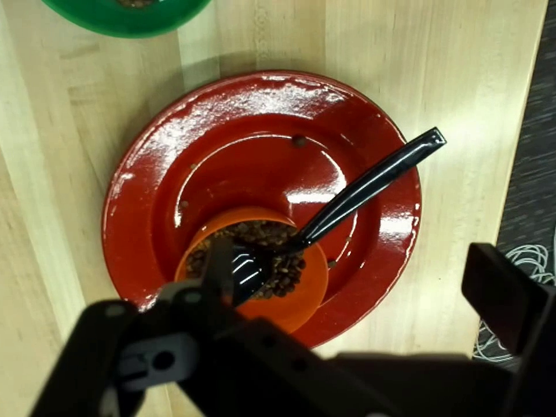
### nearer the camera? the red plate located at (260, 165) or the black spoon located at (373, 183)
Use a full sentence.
Looking at the red plate located at (260, 165) and the black spoon located at (373, 183), the camera sits closer to the black spoon.

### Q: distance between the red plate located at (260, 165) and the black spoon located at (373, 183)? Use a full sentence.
The segment joining the red plate located at (260, 165) and the black spoon located at (373, 183) has a length of 99 mm.

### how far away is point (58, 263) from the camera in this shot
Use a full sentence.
Along the camera's viewing axis, point (58, 263) is 340 mm out.

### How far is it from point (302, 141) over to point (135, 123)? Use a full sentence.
The distance of point (302, 141) from point (135, 123) is about 126 mm.

